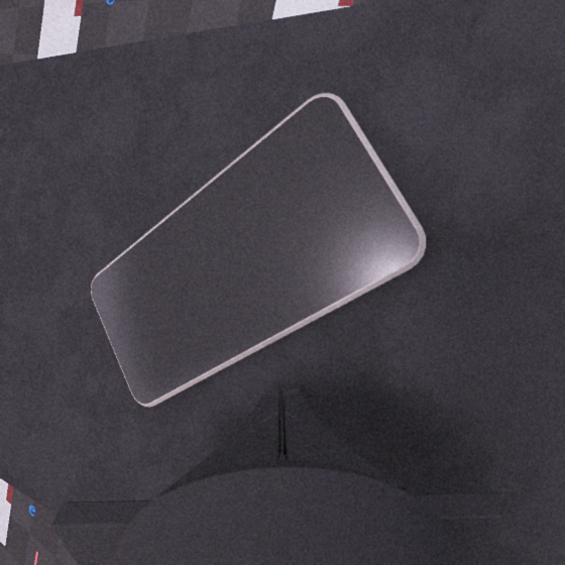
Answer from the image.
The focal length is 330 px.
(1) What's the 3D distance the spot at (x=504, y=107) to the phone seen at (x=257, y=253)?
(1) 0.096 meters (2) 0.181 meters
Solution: (1)
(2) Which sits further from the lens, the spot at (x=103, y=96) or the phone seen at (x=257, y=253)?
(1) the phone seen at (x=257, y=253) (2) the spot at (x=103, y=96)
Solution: (2)
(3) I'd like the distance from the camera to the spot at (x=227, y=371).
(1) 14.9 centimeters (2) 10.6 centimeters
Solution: (1)
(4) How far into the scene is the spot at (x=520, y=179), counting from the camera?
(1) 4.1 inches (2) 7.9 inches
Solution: (1)
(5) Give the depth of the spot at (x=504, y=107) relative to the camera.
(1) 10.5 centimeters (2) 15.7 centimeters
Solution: (1)
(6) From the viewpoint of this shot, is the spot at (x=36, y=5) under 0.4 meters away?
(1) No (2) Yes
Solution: (2)
